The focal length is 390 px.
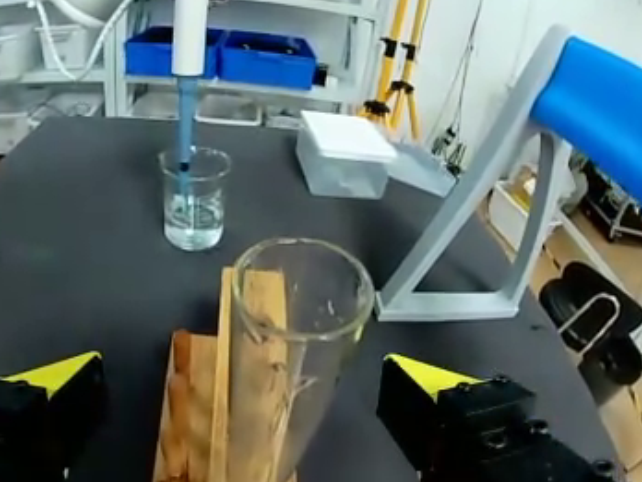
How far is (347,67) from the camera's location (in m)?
2.071

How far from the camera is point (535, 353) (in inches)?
13.47

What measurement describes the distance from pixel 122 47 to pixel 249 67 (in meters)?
0.592

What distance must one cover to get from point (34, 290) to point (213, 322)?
0.162 m

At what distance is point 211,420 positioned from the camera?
0.211 meters

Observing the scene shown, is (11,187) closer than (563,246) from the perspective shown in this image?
Yes

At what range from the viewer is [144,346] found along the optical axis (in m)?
0.263

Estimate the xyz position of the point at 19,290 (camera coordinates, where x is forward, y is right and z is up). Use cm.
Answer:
(25.9, -25.5, -4.7)

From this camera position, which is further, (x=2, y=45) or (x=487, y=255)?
(x=2, y=45)

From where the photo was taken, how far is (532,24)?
6.961 ft

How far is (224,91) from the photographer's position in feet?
6.443

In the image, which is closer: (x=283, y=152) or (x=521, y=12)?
(x=283, y=152)

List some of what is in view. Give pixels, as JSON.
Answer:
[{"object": "test tube", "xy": [296, 344]}]

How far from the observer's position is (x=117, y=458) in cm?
18.9

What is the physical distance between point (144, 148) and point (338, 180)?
27.6 cm

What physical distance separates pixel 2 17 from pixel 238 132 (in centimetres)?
218.2

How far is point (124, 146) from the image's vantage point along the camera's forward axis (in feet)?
1.610

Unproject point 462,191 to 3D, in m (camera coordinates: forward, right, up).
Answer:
(0.278, 0.107, 0.036)
